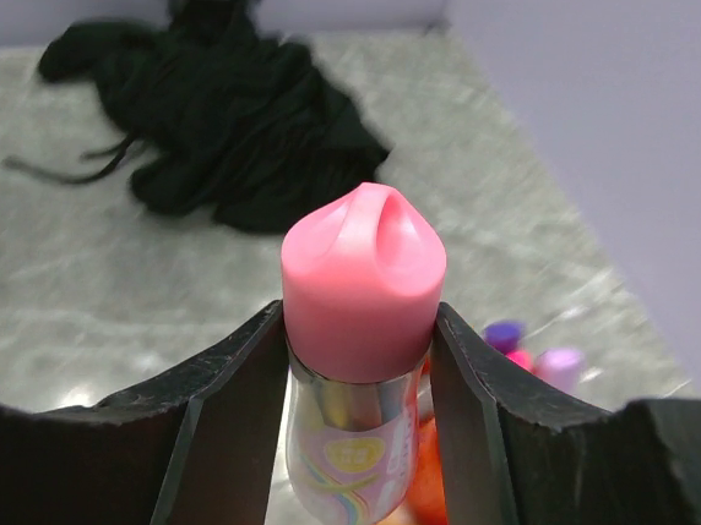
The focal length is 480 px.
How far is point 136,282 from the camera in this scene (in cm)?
40.7

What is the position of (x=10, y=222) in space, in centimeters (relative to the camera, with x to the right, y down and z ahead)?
(-29.1, -3.5, 42.3)

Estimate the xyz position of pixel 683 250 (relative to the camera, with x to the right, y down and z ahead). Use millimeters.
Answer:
(296, -11, 410)

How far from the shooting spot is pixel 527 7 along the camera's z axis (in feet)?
1.785

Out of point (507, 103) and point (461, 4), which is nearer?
point (507, 103)

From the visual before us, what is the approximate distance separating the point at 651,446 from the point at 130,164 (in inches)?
20.09

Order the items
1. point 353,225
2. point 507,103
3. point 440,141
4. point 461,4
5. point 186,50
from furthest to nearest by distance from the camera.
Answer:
point 461,4 → point 507,103 → point 440,141 → point 186,50 → point 353,225

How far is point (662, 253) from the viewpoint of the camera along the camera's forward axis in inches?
16.92

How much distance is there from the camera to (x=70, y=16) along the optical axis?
56.1 centimetres

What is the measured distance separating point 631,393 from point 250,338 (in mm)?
410

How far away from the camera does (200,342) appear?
0.386 meters

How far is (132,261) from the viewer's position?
0.417 meters

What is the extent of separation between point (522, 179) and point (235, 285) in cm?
33.3

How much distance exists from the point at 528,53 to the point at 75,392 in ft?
1.865

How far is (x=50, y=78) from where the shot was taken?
1.694 ft

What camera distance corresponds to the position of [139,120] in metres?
0.448

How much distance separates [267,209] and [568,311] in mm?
296

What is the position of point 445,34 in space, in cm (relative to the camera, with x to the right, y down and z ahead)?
(13.5, -32.5, 67.1)

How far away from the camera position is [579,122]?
49.8cm

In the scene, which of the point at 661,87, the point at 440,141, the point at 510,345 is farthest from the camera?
the point at 440,141

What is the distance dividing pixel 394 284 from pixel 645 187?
42.6 cm

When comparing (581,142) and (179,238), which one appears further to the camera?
(581,142)

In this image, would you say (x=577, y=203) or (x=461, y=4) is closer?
(x=577, y=203)
